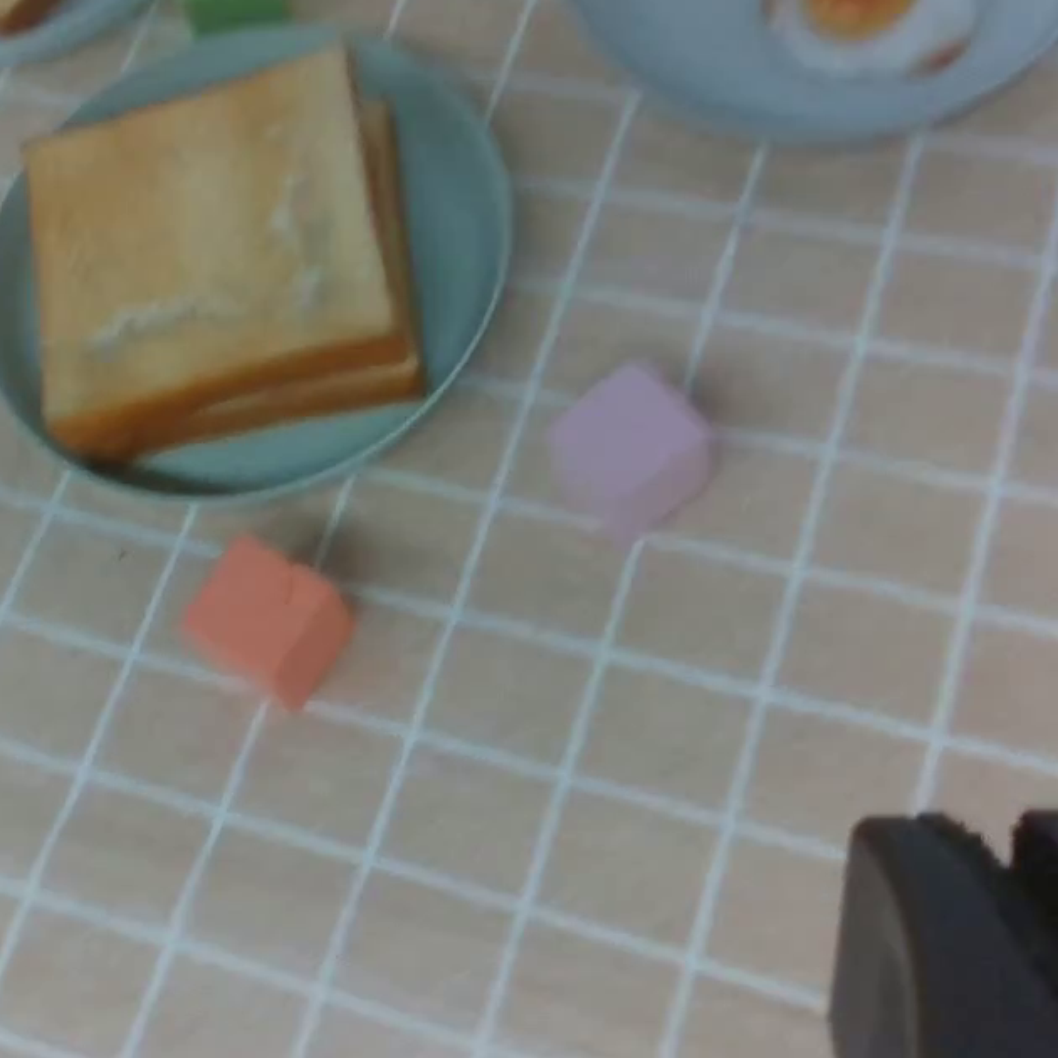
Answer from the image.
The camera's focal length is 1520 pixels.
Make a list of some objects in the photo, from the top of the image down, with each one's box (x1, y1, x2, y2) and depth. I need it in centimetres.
sandwich bread slice: [25, 44, 413, 460], 49.0 cm
sandwich bread slice: [133, 101, 427, 457], 49.0 cm
purple cube: [549, 363, 712, 544], 44.6 cm
orange cube: [181, 536, 354, 710], 44.8 cm

